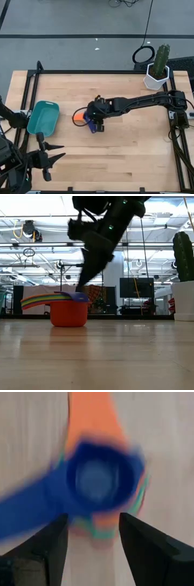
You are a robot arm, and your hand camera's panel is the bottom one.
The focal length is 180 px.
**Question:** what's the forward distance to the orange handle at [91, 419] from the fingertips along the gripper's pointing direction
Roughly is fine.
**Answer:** About 0.12 m.

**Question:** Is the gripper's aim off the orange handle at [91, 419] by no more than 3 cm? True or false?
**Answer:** False.

